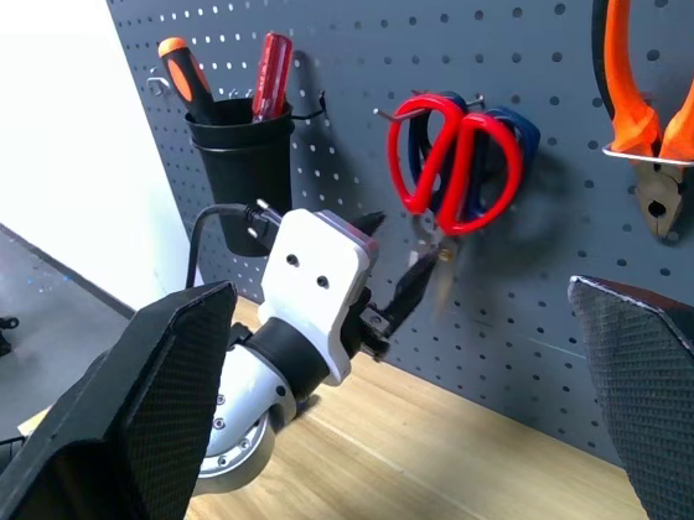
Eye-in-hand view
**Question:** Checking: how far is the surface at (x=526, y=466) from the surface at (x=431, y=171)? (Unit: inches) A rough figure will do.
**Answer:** ~10 in

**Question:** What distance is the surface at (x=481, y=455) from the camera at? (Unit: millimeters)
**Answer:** ~392 mm

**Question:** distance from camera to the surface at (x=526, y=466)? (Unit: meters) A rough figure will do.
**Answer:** ~0.38 m

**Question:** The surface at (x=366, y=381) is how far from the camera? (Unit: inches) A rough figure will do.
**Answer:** ~19 in

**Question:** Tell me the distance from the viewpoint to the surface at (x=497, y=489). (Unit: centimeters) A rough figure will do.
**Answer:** ~37 cm

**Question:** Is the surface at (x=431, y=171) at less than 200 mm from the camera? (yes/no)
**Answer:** no

